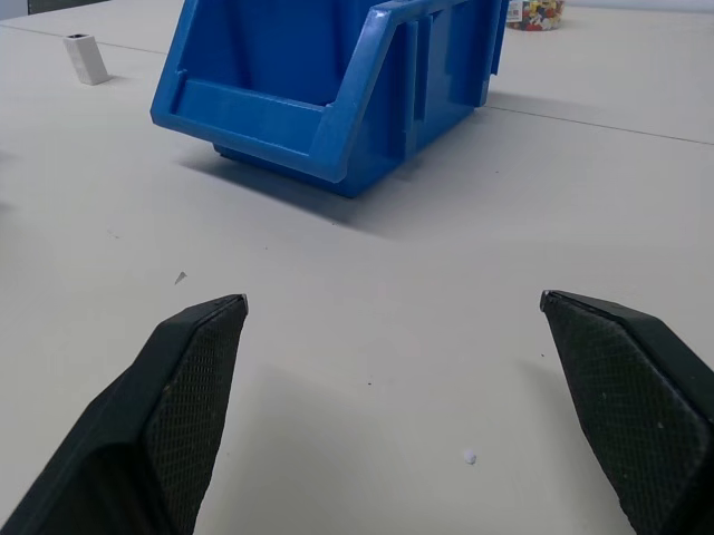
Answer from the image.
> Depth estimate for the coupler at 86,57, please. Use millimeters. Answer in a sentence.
The z-distance from the camera to the coupler at 86,57 is 348 mm.
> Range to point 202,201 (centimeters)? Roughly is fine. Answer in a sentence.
The camera sees point 202,201 at a depth of 21 cm.
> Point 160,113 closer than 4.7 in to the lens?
Nope.
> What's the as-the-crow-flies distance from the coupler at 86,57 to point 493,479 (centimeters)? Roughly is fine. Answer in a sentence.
distance from the coupler at 86,57 to point 493,479 is roughly 41 cm
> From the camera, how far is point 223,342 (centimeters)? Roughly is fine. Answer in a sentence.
In this image, the depth of point 223,342 is roughly 9 cm.
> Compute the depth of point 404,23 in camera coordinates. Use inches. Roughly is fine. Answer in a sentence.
The camera sees point 404,23 at a depth of 7 in.
